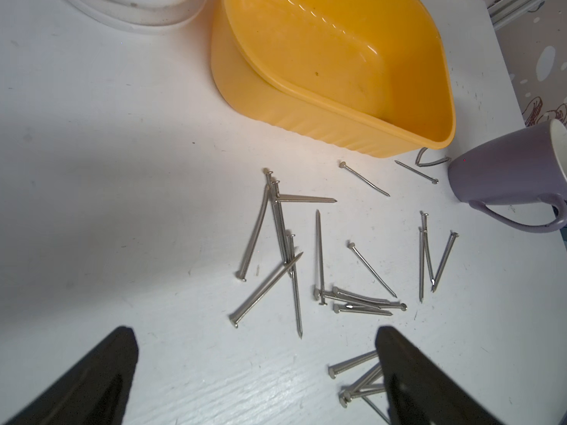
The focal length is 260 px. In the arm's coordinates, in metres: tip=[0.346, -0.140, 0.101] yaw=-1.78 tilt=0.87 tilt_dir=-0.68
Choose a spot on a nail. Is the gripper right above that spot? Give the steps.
Nail: at (343, 164)
Spot straight below the gripper: (196, 309)
Offset right in the image: about 0.139 m
Offset up in the image: about 0.117 m
Image right, in the arm's axes = (cos(yaw), sin(yaw)) = (cos(-1.78), sin(-1.78)) = (-0.208, -0.978)
Image up, in the arm's axes = (-sin(yaw), cos(yaw)) = (0.978, -0.208)
Move = offset right * image right + offset up * image up = 0.139 * (-0.208, -0.978) + 0.117 * (0.978, -0.208) = (0.086, -0.160) m
New position = tip + move = (0.346, -0.140) + (0.086, -0.160) = (0.432, -0.300) m
Length of the move = sqrt(0.086^2 + (-0.160)^2) = 0.182 m
Lined up (within 0.02 m)? 0.182 >= 0.02, so no
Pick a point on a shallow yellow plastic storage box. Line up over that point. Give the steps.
Shallow yellow plastic storage box: at (330, 64)
Spot straight below the gripper: (196, 309)
Offset right in the image: about 0.129 m
Offset up in the image: about 0.224 m
Image right, in the arm's axes = (cos(yaw), sin(yaw)) = (cos(-1.78), sin(-1.78)) = (-0.208, -0.978)
Image up, in the arm's axes = (-sin(yaw), cos(yaw)) = (0.978, -0.208)
Move = offset right * image right + offset up * image up = 0.129 * (-0.208, -0.978) + 0.224 * (0.978, -0.208) = (0.192, -0.173) m
New position = tip + move = (0.346, -0.140) + (0.192, -0.173) = (0.538, -0.313) m
Length of the move = sqrt(0.192^2 + (-0.173)^2) = 0.258 m
Lined up before the move (within 0.02 m)? 0.258 >= 0.02, so no
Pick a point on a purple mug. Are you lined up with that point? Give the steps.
Purple mug: at (522, 168)
Spot straight below the gripper: (196, 309)
Offset right in the image: about 0.328 m
Offset up in the image: about 0.121 m
Image right, in the arm's axes = (cos(yaw), sin(yaw)) = (cos(-1.78), sin(-1.78)) = (-0.208, -0.978)
Image up, in the arm's axes = (-sin(yaw), cos(yaw)) = (0.978, -0.208)
Move = offset right * image right + offset up * image up = 0.328 * (-0.208, -0.978) + 0.121 * (0.978, -0.208) = (0.050, -0.346) m
New position = tip + move = (0.346, -0.140) + (0.050, -0.346) = (0.396, -0.486) m
Length of the move = sqrt(0.050^2 + (-0.346)^2) = 0.350 m
Lined up (within 0.02 m)? 0.350 >= 0.02, so no
